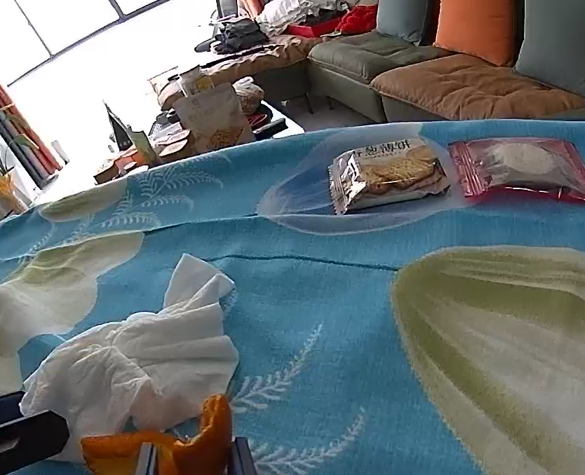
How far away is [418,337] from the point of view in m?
0.15

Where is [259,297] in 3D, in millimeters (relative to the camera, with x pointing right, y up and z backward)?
(-14, -26, -189)

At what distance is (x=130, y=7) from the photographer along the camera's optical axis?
166.26 inches

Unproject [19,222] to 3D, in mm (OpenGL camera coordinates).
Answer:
(-270, 29, -375)

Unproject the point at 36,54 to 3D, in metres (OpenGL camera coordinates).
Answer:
(-2.663, 2.302, -3.995)

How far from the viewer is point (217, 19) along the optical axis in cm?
388.1

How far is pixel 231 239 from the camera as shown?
232 mm

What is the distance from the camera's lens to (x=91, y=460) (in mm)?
118

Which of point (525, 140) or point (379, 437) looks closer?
point (379, 437)

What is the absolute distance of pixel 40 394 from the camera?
0.457ft

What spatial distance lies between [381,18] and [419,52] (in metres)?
0.44

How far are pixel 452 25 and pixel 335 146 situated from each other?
5.268 ft

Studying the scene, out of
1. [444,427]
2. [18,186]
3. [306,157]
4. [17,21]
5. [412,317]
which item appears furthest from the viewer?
[17,21]

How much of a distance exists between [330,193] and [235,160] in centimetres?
8.3

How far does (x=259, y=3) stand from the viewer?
3215 millimetres

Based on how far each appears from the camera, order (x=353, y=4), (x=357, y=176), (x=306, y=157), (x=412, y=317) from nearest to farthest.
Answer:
(x=412, y=317) → (x=357, y=176) → (x=306, y=157) → (x=353, y=4)

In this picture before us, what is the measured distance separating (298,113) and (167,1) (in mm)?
3066

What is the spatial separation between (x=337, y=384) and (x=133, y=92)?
5.04 metres

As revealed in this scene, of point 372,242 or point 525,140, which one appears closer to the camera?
point 372,242

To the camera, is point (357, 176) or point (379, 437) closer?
point (379, 437)

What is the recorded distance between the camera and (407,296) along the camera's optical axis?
0.16 meters

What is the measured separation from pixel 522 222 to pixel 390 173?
7.1cm

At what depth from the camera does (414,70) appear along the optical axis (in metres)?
1.41
